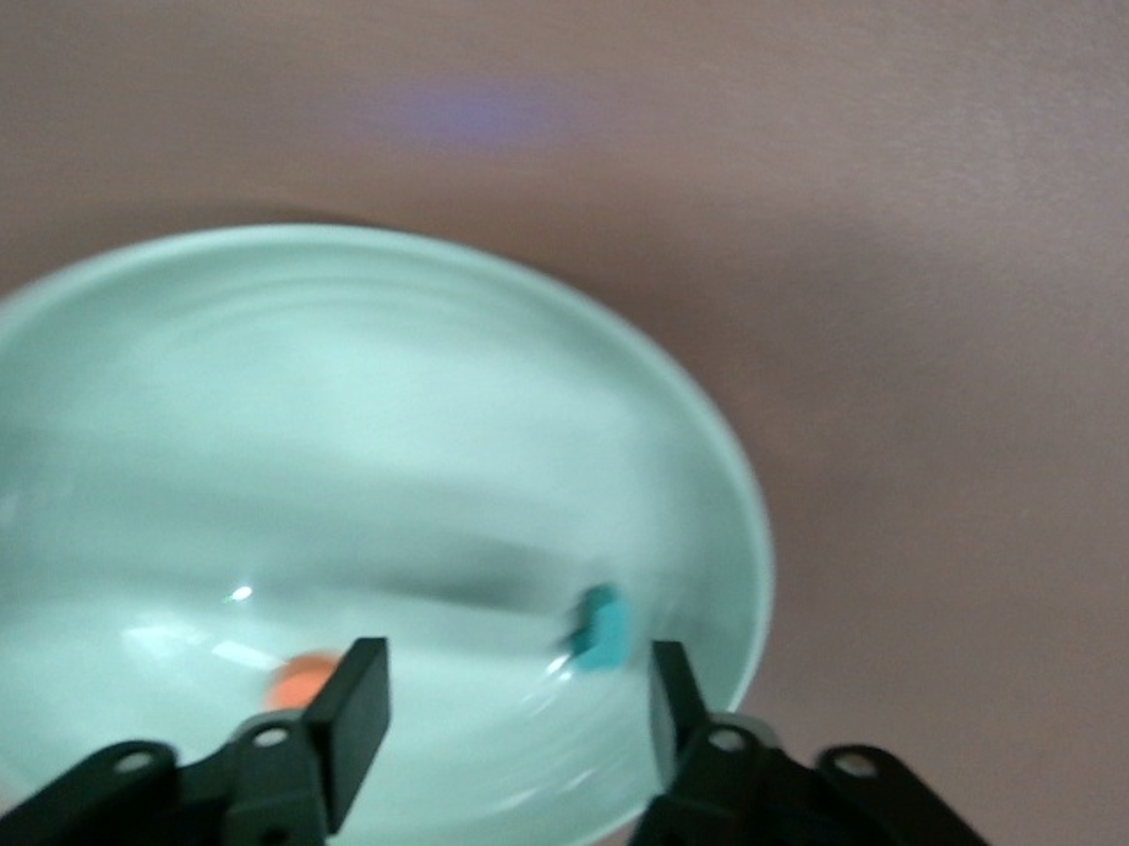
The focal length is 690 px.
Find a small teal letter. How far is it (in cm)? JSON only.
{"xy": [604, 630], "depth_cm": 19.0}
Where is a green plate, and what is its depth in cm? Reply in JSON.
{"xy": [353, 406], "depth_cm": 15.7}
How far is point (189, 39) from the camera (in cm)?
12.8
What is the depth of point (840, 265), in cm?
16.0
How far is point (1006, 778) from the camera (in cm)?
25.3
